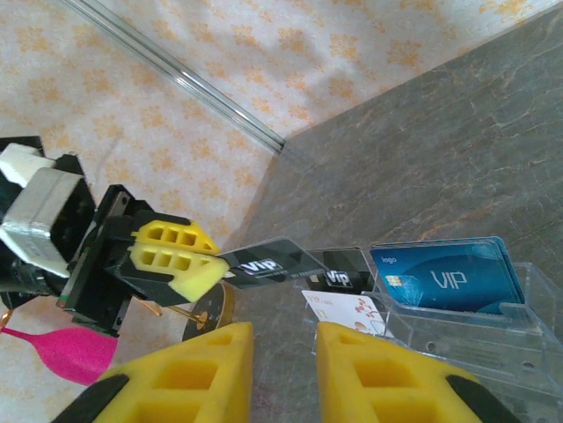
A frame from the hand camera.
[INFO] fingertip distance (the card at (354,312)): 196 millimeters
